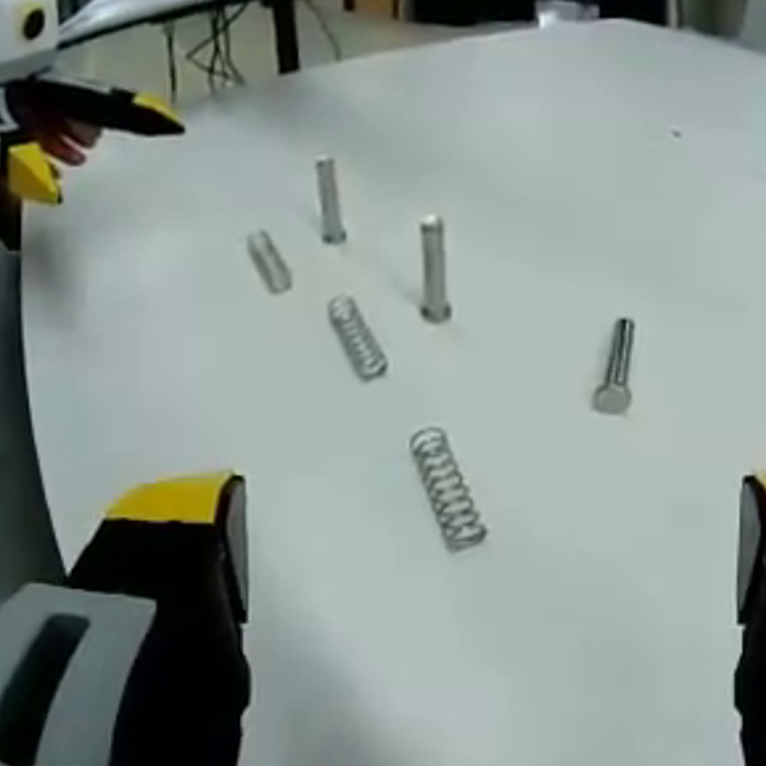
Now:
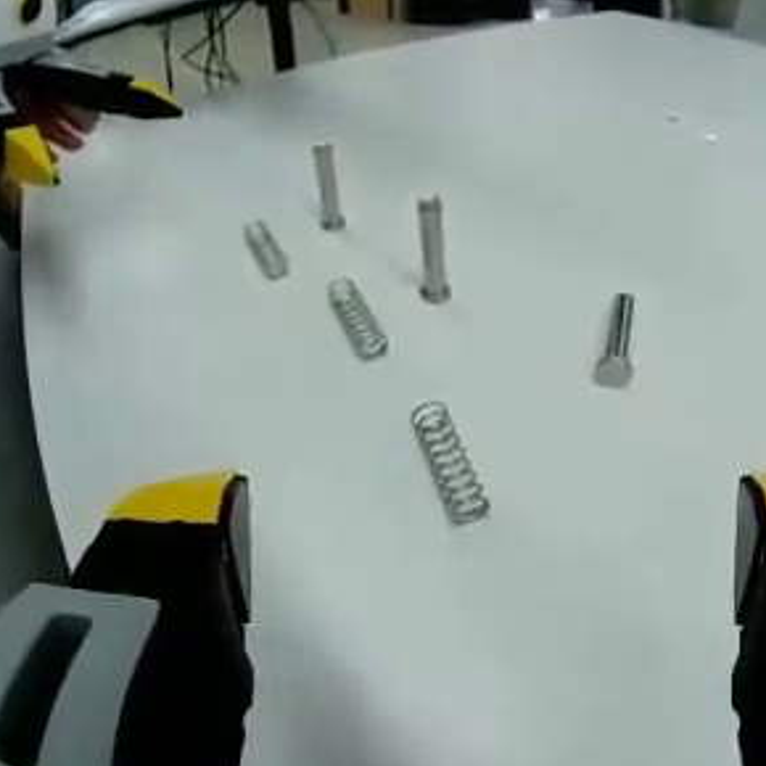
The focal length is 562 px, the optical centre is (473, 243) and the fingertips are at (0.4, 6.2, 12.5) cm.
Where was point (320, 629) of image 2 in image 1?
[318, 637]
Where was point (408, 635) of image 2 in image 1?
[404, 655]
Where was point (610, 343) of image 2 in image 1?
[609, 370]
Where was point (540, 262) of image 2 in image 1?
[541, 281]
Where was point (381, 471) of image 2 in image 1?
[379, 491]
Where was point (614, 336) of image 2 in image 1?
[613, 363]
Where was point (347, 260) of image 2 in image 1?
[348, 275]
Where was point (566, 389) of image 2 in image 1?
[565, 415]
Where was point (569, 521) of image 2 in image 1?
[566, 547]
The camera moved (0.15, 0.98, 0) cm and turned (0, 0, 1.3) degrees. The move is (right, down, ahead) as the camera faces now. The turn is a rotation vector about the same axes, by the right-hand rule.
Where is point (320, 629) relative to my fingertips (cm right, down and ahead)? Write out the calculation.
Same point in image 1: (318, 637)
Lens distortion: too large to triangulate
Depth by eye ≈ 14.7 cm
Right of the camera ≈ -5.0 cm
Down from the camera ≈ 12.7 cm
Offset = (right, down, depth) - fingertips = (-5.0, 12.7, 14.7) - (0.4, 6.2, 12.5) = (-5.4, 6.5, 2.2) cm
If I closed now, would that point be between the fingertips? no
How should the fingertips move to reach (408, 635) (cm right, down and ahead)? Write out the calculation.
Same point in image 1: (404, 655)
Lens distortion: too large to triangulate
Depth by eye ≈ 14.8 cm
Right of the camera ≈ -2.1 cm
Down from the camera ≈ 12.7 cm
Offset = (right, down, depth) - fingertips = (-2.1, 12.7, 14.8) - (0.4, 6.2, 12.5) = (-2.5, 6.5, 2.3) cm
If I closed now, would that point be between the fingertips? no
